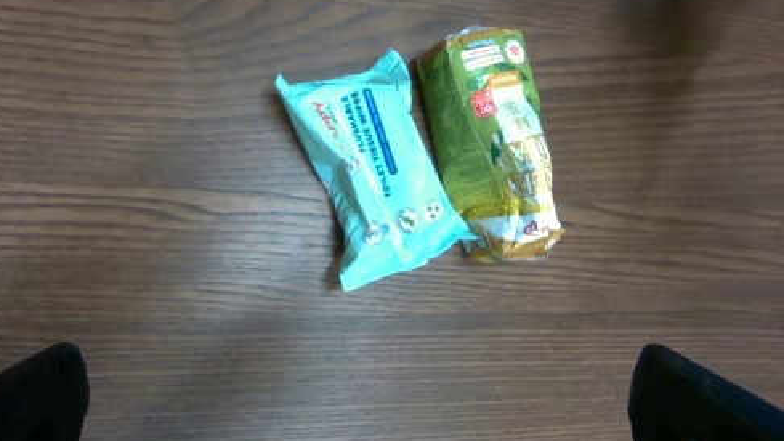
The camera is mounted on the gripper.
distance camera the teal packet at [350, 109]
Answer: The camera is 286 mm from the teal packet.
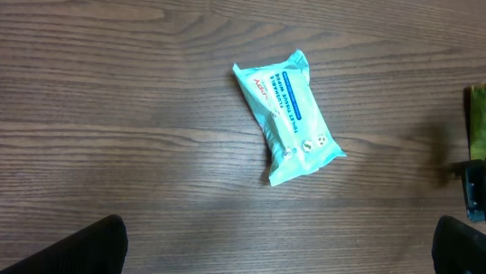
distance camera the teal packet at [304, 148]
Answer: The camera is 286 mm from the teal packet.
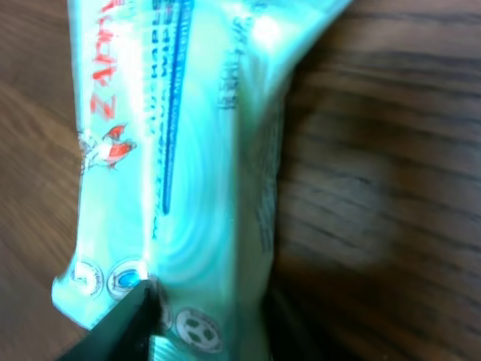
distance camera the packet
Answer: The camera is 79 mm from the packet.
